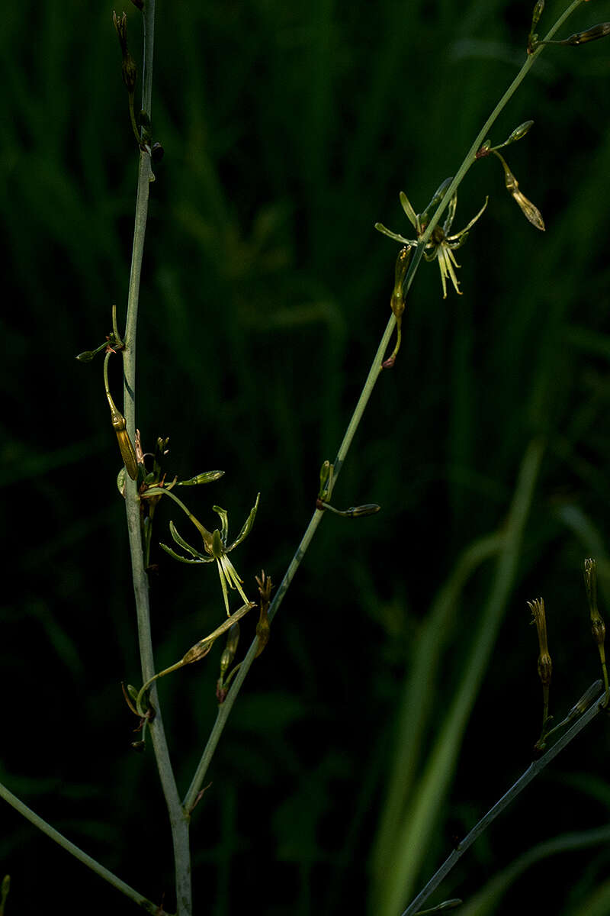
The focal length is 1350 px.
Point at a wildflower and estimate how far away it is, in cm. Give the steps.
Pixel: (215, 548)
Edge pixels: (168, 493), (248, 603)
Span in the image = √((248 - 168)² + (603 - 493)²) = 136 px
Real span ≈ 2.1 cm
Depth = focal length · real span / span in the image = 1350 · 2.1 / 136 = 20.8 cm
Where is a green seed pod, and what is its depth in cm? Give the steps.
Pixel: (124, 443)
Edge pixels: (114, 408), (134, 479)
Span in the image = √((134 - 114)² + (479 - 408)²) = 74 px
Real span ≈ 1.1 cm
Depth = focal length · real span / span in the image = 1350 · 1.1 / 74 = 20.1 cm
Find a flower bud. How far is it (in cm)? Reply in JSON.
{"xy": [229, 649], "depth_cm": 20.8}
